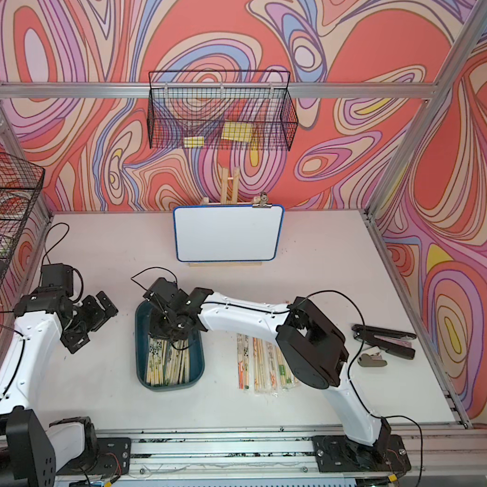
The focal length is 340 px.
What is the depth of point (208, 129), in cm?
102.6
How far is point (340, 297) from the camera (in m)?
0.543
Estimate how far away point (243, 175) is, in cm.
115.6
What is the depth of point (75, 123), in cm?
100.7
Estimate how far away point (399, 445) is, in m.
0.756
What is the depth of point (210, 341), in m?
0.925
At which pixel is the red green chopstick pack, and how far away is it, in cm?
(260, 350), 90.2 cm
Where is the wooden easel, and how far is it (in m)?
(224, 202), 0.916 m
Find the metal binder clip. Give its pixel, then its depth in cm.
(260, 201), 88.3 cm
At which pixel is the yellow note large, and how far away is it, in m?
(233, 131), 0.913 m
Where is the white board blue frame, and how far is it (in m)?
(217, 233), 0.964 m
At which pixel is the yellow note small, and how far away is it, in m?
(189, 142), 0.844 m
